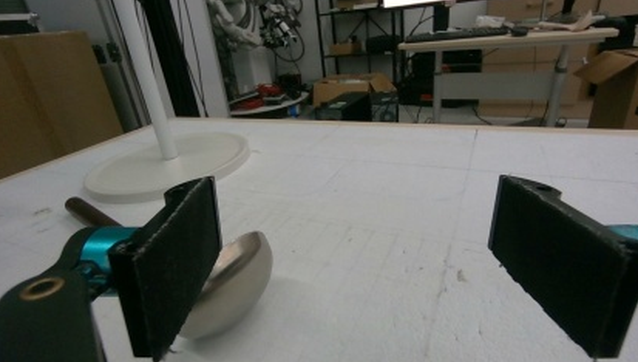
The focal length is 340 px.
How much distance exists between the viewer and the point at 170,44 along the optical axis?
1.321 m

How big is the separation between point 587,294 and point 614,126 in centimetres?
180.5

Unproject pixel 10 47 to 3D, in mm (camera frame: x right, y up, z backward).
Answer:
(-1433, 620, -1554)

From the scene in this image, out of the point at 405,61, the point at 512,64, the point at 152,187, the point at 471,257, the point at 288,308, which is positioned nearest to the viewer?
the point at 288,308

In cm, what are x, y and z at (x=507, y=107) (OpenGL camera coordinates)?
(139.9, 54.5, -247.4)

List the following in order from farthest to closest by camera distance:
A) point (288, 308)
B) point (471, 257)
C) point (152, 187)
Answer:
point (152, 187) → point (471, 257) → point (288, 308)

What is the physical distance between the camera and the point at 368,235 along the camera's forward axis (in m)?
0.267

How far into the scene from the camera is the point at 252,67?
324.1 cm

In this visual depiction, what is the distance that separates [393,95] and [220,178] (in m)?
1.744

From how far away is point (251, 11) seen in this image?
315.0 centimetres

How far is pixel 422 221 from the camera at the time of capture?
0.904 ft

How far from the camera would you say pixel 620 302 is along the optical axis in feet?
0.200

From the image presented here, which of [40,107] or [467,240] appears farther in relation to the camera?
[40,107]

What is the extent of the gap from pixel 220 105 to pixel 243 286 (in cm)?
275.0

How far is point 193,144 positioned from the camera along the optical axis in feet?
1.631

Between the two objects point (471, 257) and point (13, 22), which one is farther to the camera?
point (13, 22)

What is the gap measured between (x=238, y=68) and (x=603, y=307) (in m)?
3.553

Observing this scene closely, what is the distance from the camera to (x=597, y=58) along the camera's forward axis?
1434 mm

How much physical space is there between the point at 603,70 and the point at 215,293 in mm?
1782

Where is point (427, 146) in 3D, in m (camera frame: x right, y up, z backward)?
(0.135, 0.043, -0.418)

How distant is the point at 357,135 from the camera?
0.490m

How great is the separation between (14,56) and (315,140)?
1858mm

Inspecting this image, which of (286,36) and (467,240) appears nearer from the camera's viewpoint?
(467,240)
